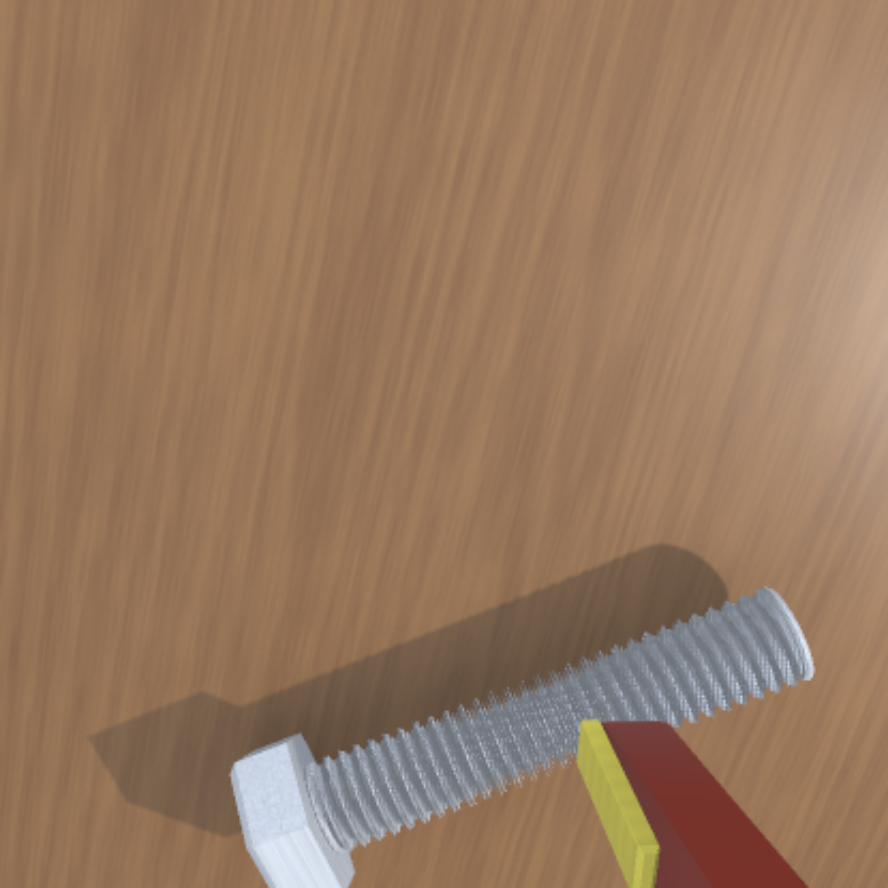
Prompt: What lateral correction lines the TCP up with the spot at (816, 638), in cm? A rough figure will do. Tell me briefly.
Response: Estimate: 11 cm right.

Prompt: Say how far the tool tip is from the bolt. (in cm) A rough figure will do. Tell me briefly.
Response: 12 cm away.

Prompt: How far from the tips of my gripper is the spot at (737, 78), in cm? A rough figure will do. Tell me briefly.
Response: Around 15 cm, I'd say.

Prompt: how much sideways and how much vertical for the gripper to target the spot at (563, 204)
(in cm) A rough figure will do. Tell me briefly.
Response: Needs 5 cm right and 4 cm up to point at the spot at (563, 204).

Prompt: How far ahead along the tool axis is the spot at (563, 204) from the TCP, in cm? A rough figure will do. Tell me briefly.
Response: Around 11 cm forward.

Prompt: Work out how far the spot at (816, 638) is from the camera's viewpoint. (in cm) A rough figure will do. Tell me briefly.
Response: Roughly 24 cm.

